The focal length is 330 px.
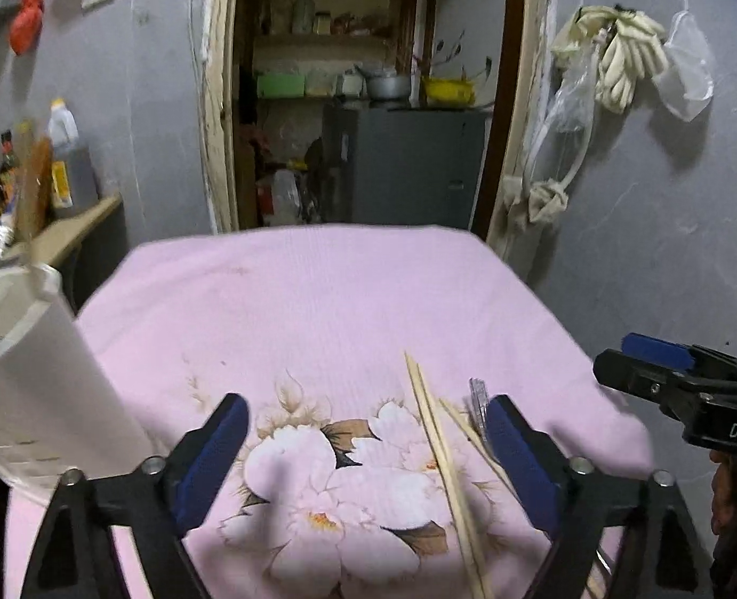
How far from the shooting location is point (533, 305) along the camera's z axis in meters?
0.313

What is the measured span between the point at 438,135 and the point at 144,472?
115.7 cm

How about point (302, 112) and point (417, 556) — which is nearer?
point (417, 556)

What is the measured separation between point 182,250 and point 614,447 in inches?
17.80

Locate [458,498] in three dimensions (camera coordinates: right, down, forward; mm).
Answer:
(49, 107, 149)

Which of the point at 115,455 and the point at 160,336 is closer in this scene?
the point at 115,455

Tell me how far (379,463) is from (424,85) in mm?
1316

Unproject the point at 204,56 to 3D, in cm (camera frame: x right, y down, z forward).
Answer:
(-30.9, -46.3, 43.7)

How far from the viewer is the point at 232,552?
0.374 ft

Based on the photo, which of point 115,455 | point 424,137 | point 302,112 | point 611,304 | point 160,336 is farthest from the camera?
point 302,112

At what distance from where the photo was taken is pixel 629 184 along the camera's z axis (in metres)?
0.514

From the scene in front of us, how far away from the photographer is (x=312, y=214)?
164.2cm

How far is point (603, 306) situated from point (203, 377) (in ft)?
2.646

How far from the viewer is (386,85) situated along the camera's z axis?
43.92 inches

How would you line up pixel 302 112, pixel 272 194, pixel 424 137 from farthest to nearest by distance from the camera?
pixel 302 112
pixel 272 194
pixel 424 137

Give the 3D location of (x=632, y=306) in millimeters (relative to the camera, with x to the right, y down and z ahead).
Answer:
(582, 12, 553)

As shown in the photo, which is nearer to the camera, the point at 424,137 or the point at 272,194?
the point at 424,137

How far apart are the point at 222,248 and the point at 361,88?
1669mm

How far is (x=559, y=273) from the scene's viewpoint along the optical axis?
0.787 m

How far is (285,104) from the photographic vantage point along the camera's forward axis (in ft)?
5.094

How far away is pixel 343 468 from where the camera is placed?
16.1 centimetres

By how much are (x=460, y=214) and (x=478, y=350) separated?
107.8cm

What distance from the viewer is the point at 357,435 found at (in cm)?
18.0
